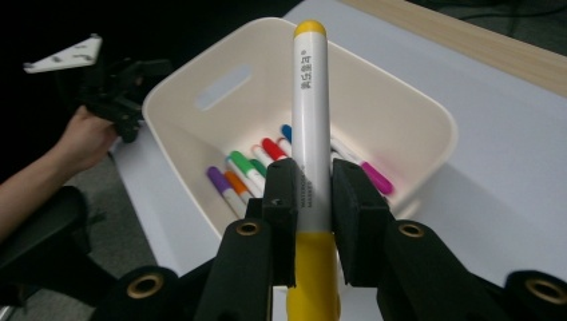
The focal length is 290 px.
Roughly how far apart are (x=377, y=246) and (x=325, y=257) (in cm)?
2.0

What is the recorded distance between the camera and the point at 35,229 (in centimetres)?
40.3

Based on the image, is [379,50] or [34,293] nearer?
[379,50]

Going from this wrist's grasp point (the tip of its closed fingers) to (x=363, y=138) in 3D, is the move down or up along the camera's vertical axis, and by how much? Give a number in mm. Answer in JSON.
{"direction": "up", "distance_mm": 33}

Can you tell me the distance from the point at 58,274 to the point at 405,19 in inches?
28.17

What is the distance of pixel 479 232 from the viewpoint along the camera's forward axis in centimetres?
29.1

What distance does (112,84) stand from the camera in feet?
1.383

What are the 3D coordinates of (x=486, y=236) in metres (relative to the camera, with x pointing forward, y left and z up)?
(0.288, -0.203, -0.075)

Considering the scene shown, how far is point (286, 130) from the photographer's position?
0.398 metres

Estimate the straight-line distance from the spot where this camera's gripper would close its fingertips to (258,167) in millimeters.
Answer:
268

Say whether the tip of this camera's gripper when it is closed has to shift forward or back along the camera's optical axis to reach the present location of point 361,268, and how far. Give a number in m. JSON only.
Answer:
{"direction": "back", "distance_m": 0.038}

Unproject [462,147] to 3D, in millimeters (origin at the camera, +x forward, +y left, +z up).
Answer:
(342, -211, 15)

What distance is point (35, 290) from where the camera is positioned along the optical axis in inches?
47.89

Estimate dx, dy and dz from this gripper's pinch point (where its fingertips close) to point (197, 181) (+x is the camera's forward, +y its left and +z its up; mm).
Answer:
(194, 100, -15)

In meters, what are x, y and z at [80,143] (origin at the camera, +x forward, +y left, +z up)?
(0.414, 0.291, 0.024)

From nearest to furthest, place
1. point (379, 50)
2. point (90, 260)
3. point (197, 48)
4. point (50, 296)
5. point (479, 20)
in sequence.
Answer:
point (379, 50) → point (90, 260) → point (197, 48) → point (50, 296) → point (479, 20)

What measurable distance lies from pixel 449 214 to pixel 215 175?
0.893 ft

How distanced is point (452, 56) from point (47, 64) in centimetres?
53.8

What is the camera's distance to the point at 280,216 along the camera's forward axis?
71mm

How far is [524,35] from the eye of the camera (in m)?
1.222

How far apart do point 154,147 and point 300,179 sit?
17.31 inches

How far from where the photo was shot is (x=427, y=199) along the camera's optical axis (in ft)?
1.053

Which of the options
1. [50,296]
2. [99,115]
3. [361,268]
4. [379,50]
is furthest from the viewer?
[50,296]

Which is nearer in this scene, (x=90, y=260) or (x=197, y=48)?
(x=90, y=260)

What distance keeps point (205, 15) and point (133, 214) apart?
1047mm

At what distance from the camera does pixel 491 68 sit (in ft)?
1.254

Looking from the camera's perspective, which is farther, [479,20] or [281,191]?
[479,20]
